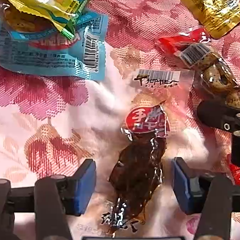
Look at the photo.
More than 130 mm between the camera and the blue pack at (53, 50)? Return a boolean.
true
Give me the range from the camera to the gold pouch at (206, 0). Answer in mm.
245 mm
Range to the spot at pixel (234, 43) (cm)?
24.3 cm
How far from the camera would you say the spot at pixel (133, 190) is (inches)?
5.5 in
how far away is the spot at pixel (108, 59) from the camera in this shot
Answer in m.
0.197 m
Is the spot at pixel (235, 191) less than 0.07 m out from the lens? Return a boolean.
false
